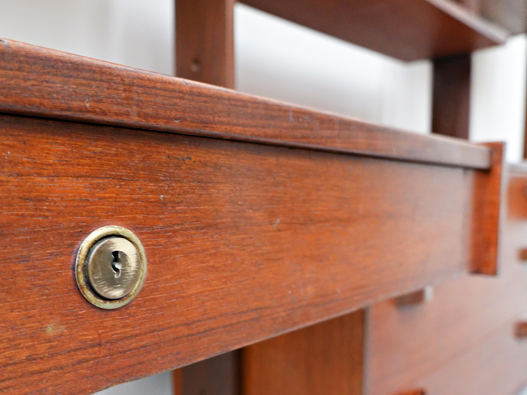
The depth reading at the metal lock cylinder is 6.3 in.
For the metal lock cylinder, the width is 0.9 in.
